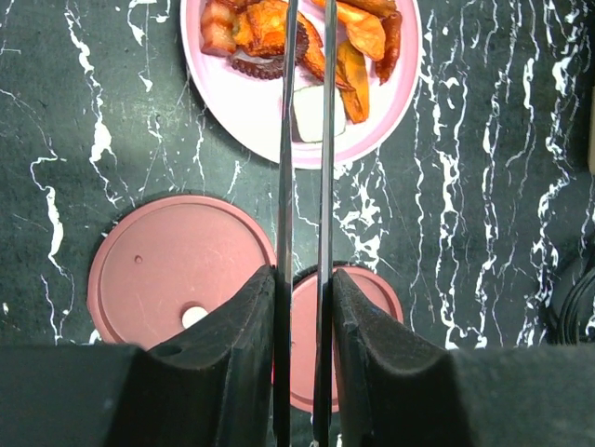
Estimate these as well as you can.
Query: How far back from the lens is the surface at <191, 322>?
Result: 12.7 inches
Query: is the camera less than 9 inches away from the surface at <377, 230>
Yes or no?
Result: no
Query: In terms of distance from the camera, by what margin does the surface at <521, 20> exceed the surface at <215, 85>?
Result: 4.5 inches
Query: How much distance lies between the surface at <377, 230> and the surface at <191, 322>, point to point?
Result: 7.5 inches
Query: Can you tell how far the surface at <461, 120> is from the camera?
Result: 16.0 inches
